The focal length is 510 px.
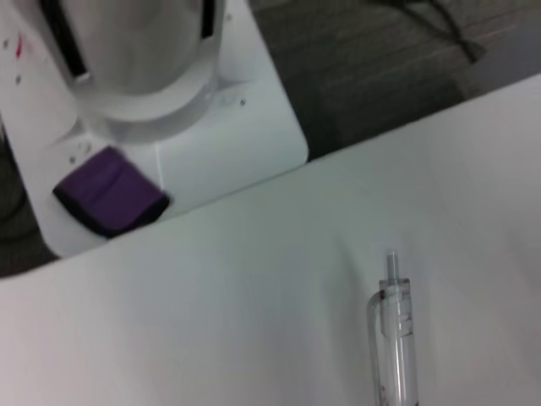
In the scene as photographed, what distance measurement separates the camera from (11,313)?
0.21 meters

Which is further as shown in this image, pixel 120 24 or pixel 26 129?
pixel 26 129

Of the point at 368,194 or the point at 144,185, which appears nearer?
the point at 368,194

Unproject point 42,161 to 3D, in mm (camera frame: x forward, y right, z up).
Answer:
(725, -328, 60)

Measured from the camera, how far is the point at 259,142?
79.1 centimetres

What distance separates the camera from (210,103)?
78.5cm

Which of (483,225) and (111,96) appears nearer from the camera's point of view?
(483,225)

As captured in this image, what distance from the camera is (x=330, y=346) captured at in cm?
22.2

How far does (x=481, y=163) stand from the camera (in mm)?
253

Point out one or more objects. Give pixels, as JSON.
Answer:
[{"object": "pen", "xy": [397, 338]}]

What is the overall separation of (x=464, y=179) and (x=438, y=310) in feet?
0.21

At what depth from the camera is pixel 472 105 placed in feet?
0.85

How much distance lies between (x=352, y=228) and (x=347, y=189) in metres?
0.02

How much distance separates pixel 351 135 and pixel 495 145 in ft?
2.65

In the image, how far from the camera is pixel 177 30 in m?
0.56

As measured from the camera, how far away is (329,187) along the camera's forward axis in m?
0.24

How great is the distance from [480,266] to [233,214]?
11.8 centimetres

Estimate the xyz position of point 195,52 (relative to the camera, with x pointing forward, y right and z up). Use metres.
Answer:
(0.623, -0.098, 0.183)
